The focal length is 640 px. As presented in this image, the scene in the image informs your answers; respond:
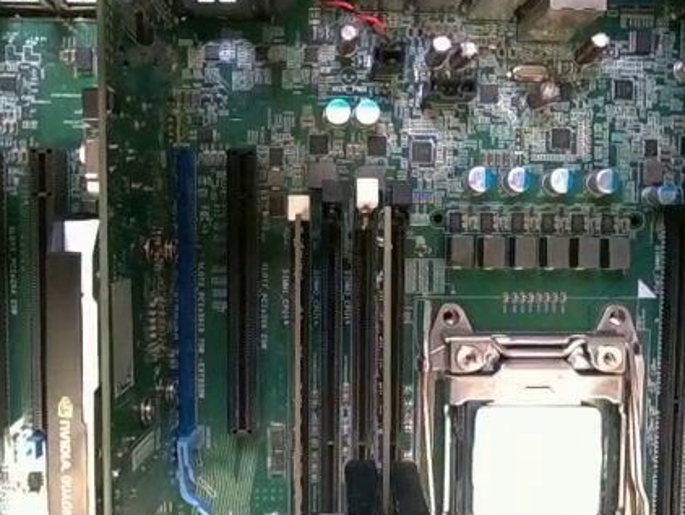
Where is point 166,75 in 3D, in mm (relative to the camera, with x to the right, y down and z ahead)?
(-49, -51, 180)

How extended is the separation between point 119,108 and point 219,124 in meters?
0.067

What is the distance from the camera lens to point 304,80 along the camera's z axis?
208mm

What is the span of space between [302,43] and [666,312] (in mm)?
149

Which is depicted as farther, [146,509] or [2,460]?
[2,460]

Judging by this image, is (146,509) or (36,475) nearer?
(146,509)

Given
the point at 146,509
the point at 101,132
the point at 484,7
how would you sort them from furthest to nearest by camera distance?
1. the point at 484,7
2. the point at 146,509
3. the point at 101,132

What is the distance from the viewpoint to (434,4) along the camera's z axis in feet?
0.665

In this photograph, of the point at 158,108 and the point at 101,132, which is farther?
the point at 158,108

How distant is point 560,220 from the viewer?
21.2 centimetres

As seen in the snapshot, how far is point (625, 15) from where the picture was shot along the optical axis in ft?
0.700

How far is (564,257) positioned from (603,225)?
2.0cm

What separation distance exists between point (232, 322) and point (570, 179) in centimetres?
11.7

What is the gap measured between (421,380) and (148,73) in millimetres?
123

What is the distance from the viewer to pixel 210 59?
0.207 metres

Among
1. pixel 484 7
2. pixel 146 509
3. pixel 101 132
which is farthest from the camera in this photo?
pixel 484 7

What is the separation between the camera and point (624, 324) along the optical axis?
0.212 meters

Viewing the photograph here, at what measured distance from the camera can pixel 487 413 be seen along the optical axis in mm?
205

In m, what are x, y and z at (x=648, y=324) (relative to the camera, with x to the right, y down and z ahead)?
(0.103, 0.022, 0.214)

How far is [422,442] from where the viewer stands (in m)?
0.207

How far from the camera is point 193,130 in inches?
8.13

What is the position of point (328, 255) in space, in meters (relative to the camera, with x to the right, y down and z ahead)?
(-0.004, 0.000, 0.204)

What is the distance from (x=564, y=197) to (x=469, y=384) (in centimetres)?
6.9
